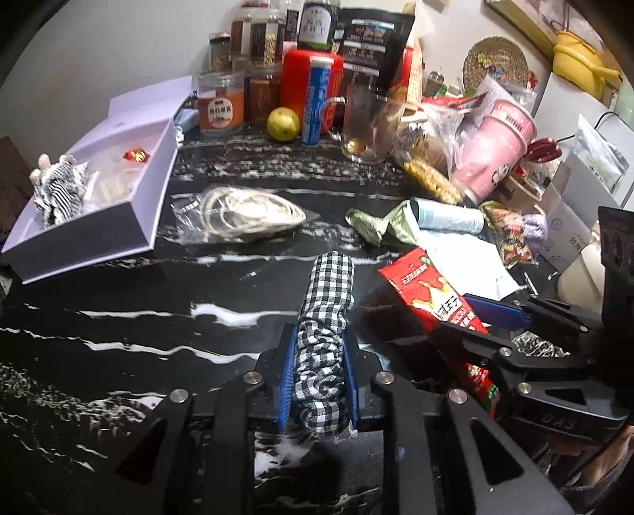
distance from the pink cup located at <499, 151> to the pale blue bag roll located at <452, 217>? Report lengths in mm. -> The actual distance between the pink cup located at <499, 151> and the pale blue bag roll located at <452, 217> is close to 143 millimetres.
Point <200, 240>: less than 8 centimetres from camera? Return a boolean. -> false
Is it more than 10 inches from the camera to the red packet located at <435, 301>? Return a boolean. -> false
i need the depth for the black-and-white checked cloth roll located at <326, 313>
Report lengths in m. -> The camera is separated from the black-and-white checked cloth roll located at <326, 313> by 0.110 metres.
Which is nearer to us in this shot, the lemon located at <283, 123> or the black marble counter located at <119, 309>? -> Comparing how far the lemon located at <283, 123> and the black marble counter located at <119, 309> are from the camera, the nearer is the black marble counter.
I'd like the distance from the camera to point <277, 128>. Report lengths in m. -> The distance from the camera to point <277, 128> is 0.318 metres.
